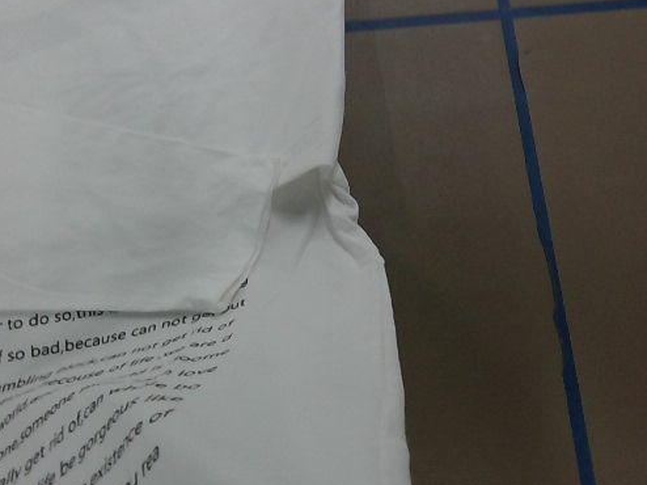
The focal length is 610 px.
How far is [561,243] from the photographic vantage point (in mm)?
452

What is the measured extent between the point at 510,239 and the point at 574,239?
48 mm

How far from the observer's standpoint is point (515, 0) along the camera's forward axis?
51.5 centimetres

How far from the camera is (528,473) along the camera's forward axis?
407mm

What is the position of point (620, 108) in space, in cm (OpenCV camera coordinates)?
(23.8, -10.8, 48.4)

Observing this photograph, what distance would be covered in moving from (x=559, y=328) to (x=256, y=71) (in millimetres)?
305

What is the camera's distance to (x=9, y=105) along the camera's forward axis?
0.489 meters

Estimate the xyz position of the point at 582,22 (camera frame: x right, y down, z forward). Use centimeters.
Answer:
(21.6, -18.4, 50.7)

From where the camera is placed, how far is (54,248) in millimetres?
449

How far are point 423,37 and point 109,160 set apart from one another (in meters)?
0.272

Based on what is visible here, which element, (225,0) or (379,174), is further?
(225,0)

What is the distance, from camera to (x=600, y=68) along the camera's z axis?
495mm

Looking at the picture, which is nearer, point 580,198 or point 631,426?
point 631,426

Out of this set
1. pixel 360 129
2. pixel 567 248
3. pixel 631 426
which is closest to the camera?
pixel 631 426

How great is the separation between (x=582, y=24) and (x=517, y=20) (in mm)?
54

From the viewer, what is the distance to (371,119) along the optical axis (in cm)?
48.5

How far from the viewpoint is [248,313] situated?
0.419 m

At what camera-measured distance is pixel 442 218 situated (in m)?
0.460

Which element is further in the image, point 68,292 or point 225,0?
point 225,0

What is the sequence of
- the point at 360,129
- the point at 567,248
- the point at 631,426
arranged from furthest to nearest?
1. the point at 360,129
2. the point at 567,248
3. the point at 631,426

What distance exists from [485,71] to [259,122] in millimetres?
188

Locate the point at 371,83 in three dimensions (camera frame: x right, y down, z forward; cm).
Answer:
(3.9, -12.9, 49.4)

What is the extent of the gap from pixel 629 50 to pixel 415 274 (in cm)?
26.4
